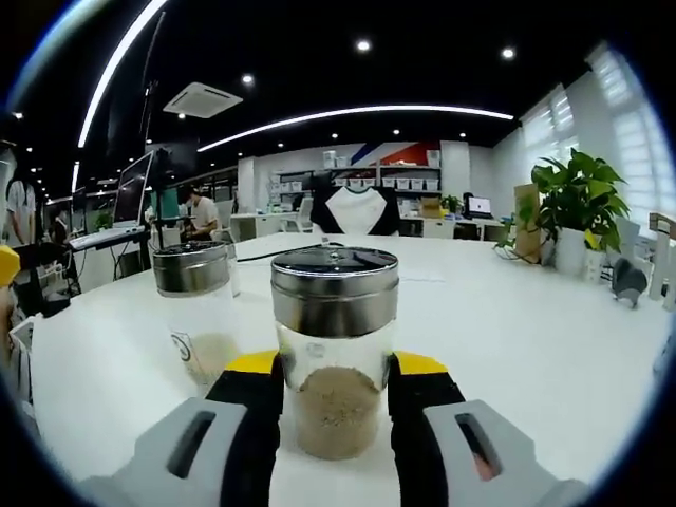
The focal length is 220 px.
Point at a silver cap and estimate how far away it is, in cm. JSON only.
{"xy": [334, 290], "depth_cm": 7.0}
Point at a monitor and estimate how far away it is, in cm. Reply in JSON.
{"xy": [480, 205], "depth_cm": 260.0}
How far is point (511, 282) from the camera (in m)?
0.366
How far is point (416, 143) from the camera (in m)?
4.650
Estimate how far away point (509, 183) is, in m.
3.295
